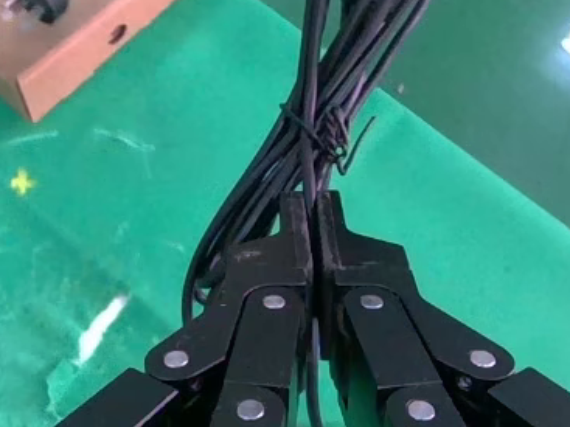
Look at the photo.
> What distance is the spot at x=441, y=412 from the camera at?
0.090m, roughly.
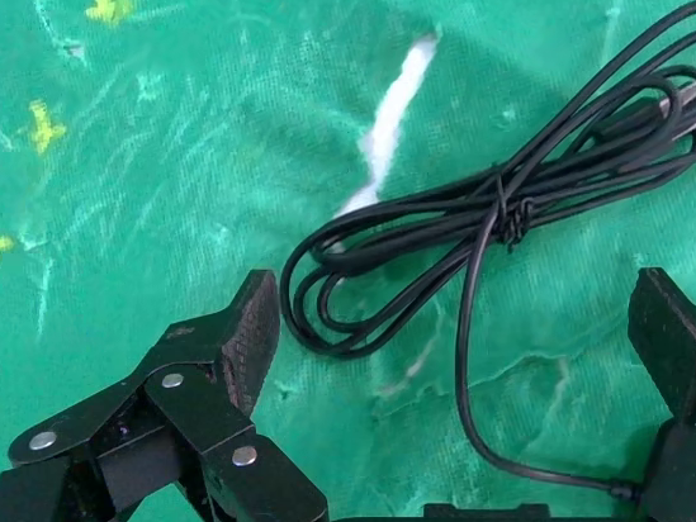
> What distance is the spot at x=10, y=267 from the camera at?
0.196m, roughly.
